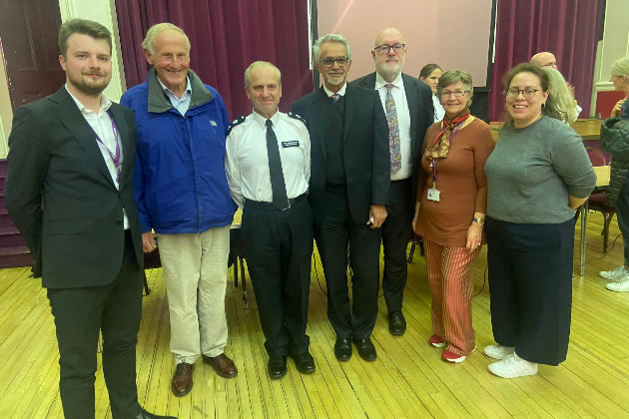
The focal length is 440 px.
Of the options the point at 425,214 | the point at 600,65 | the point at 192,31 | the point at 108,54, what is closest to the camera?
the point at 108,54

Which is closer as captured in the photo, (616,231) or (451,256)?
(451,256)

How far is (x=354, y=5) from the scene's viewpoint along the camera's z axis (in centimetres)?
496

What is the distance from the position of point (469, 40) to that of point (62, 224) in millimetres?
5117

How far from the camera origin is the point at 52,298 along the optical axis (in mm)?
1609

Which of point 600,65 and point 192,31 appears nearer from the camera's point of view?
point 192,31

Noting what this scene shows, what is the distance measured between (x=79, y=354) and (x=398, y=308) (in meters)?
1.89

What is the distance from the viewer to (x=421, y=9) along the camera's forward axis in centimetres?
514

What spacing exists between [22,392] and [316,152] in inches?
80.0

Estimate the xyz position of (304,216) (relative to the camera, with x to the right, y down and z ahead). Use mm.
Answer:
(-52, 37, 2225)

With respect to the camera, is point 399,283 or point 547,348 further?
point 399,283

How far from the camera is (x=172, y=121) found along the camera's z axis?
203 cm

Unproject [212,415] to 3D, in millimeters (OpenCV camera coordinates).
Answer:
(-495, 996, 2150)

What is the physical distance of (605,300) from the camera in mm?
3186

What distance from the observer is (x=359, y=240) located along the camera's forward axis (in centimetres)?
242

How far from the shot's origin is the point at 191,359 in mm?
2416

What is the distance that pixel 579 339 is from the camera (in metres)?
2.70

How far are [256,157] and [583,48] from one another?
5.44m

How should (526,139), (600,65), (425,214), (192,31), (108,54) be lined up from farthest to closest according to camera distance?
(600,65)
(192,31)
(425,214)
(526,139)
(108,54)

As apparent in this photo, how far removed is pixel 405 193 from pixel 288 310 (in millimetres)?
947

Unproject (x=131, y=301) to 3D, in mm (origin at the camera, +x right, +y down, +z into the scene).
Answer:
(-762, 384, 1852)

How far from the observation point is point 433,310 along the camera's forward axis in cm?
269

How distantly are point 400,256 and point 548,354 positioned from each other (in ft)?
3.03
